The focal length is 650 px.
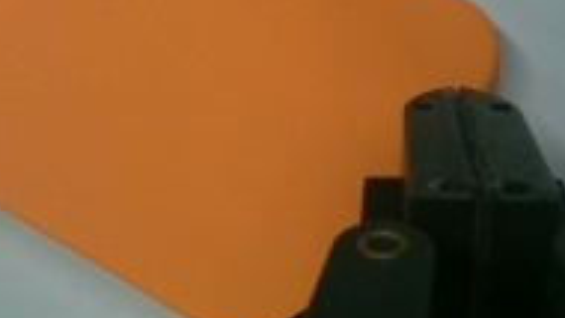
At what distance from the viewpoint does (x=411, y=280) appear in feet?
0.207

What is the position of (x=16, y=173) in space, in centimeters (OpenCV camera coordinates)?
(-5.1, 0.2, 13.8)

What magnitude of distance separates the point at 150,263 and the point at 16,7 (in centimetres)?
7.0

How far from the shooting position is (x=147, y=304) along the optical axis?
133 millimetres

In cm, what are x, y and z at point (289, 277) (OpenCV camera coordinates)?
(0.2, 1.7, 9.7)

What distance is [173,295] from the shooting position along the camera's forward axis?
0.106 meters

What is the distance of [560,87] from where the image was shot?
0.122 metres

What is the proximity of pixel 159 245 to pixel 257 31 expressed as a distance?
0.150 ft

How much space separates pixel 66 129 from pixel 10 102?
0.016 metres

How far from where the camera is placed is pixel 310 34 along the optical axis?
13.0 cm

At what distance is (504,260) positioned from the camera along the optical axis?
71 mm

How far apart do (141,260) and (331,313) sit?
71 millimetres

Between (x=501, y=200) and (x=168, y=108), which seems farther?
(x=168, y=108)

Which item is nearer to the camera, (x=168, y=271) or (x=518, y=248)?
(x=518, y=248)

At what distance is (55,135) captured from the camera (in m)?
0.138

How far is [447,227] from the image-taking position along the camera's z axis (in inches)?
2.84

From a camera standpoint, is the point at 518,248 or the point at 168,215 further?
the point at 168,215

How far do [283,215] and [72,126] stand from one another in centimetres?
5.7

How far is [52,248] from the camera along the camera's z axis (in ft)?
0.472

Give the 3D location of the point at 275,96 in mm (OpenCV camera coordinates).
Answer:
(-1, -12, 128)

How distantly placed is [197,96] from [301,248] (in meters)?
0.047

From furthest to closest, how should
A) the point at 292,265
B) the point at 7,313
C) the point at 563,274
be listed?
the point at 7,313
the point at 292,265
the point at 563,274

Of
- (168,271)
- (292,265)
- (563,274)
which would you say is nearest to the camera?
(563,274)
